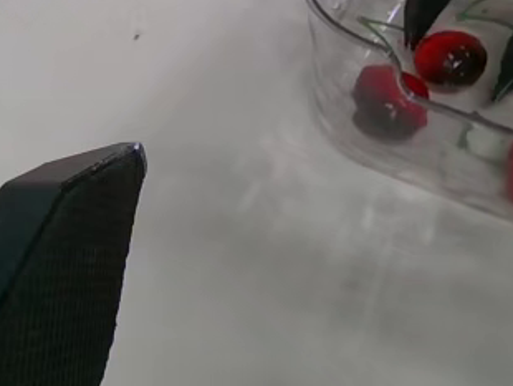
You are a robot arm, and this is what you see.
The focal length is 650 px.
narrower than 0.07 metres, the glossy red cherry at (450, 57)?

Yep

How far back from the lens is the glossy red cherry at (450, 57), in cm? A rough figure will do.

28 centimetres

